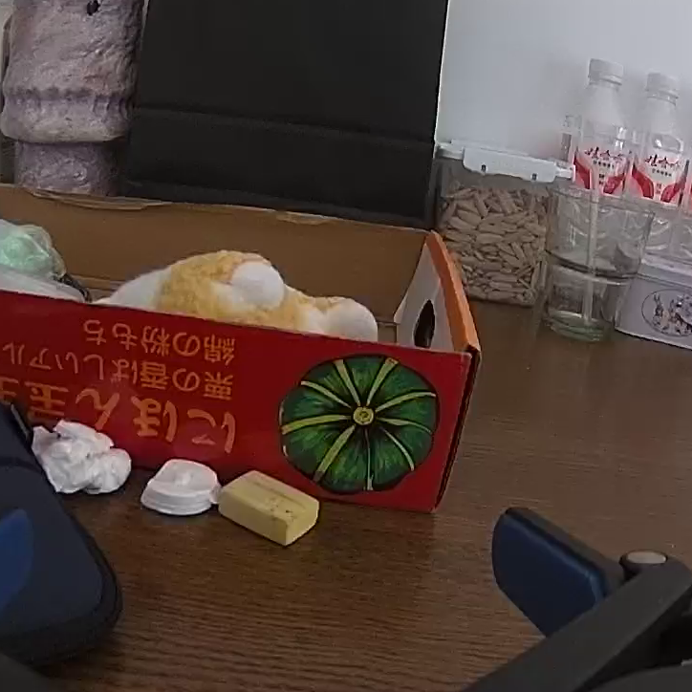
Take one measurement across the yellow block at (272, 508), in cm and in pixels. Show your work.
Real span ≈ 3.5 cm
Edge pixels: (225, 485), (310, 528)
Span in pixels = √((310 - 225)² + (528 - 485)²) = 95 px
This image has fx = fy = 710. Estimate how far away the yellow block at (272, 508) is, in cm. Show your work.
Depth = focal length · real span / span in pixels = 710 · 3.5 / 95 = 26.2 cm
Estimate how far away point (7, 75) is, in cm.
57.6
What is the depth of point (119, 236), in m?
0.477
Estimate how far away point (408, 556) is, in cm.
24.2
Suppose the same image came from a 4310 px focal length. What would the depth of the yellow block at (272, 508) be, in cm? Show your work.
Depth = focal length · real span / span in pixels = 4310 · 3.5 / 95 = 158.8 cm
